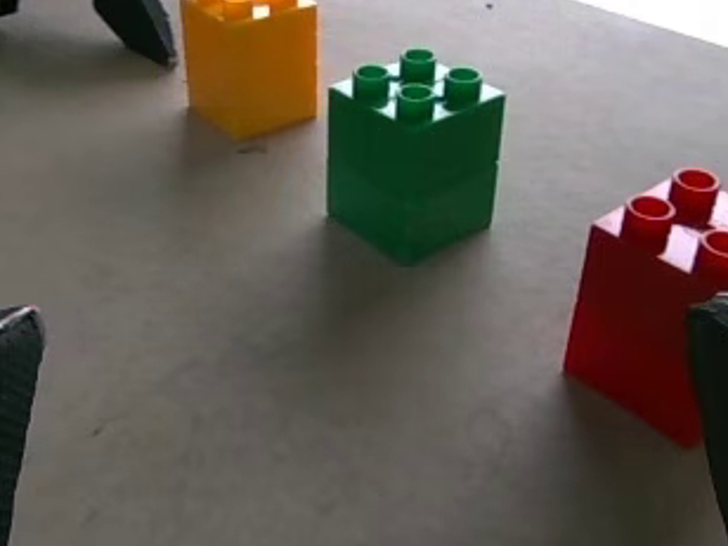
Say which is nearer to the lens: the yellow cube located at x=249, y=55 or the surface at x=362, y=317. the surface at x=362, y=317
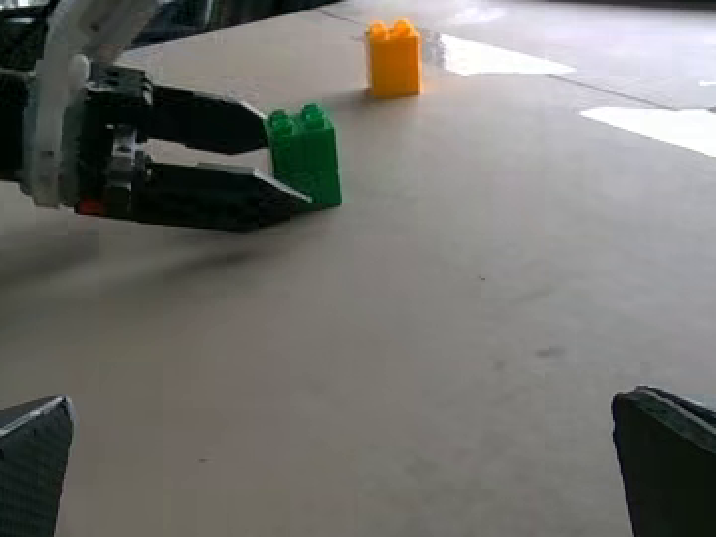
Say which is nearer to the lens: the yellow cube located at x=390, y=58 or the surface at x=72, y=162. the surface at x=72, y=162
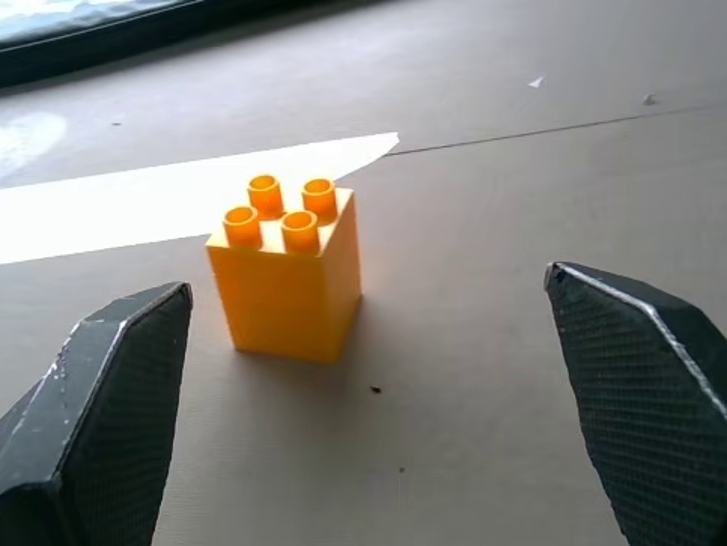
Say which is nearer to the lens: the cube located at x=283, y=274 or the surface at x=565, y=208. the cube located at x=283, y=274
